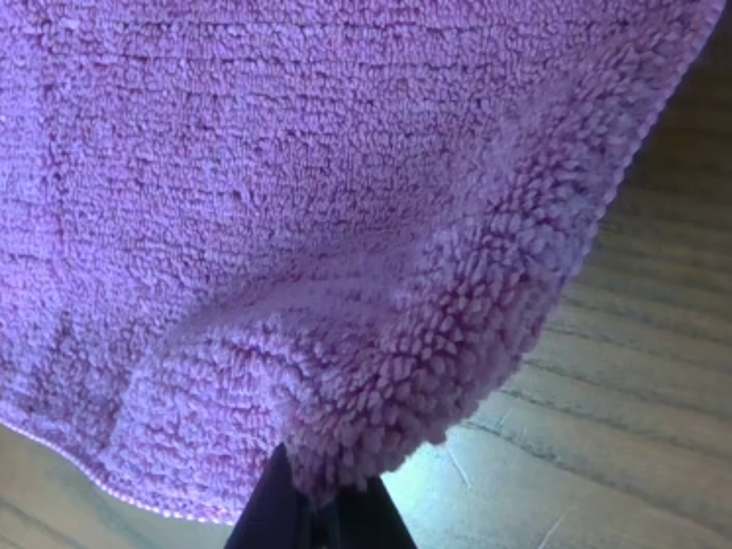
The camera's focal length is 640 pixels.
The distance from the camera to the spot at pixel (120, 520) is 191 millimeters.
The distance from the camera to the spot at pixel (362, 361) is 104 millimeters.
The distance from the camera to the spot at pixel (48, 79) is 142 millimeters.
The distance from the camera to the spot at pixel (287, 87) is 129 millimeters.
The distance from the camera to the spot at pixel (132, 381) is 157 millimeters.
